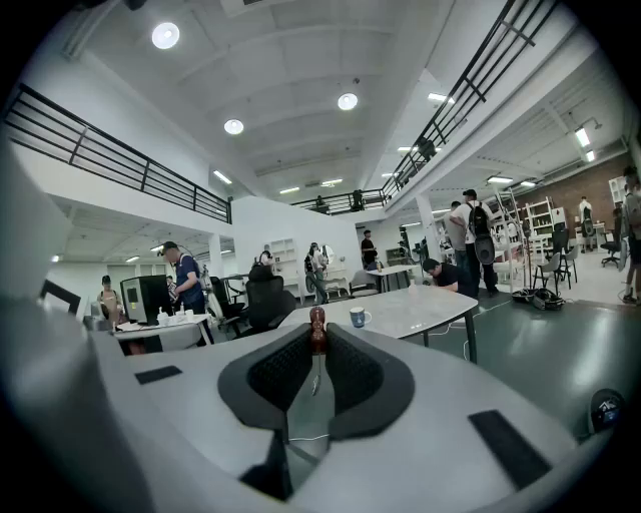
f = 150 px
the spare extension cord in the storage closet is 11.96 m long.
> what is distance of the spot at pixel (303, 114) to the camera
[feet]
11.5 feet
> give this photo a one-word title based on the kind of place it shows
workspace
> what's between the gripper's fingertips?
there's a glossy reddish-brown object with a rounded top between them.
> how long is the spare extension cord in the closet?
the spare extension cord is 11.96 m long.
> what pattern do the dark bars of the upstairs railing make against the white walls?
stripes
> In this image, is the spot at pixel (430, 140) over 20 feet away from the camera?
no
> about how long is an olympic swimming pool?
an olympic swimming pool is 50 metres long.
> Tell which is farther away: the cup at (357, 317) or the spot at pixel (398, 155).
the spot at pixel (398, 155)
